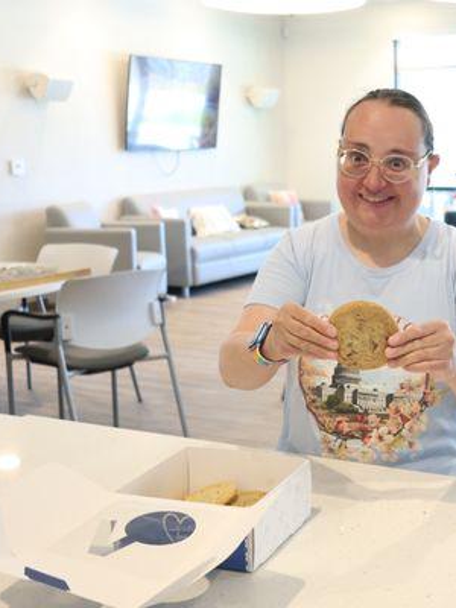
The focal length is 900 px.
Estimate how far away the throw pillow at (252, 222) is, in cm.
964.1
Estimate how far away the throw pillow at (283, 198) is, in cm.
1037.5
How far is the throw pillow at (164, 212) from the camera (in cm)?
860.9
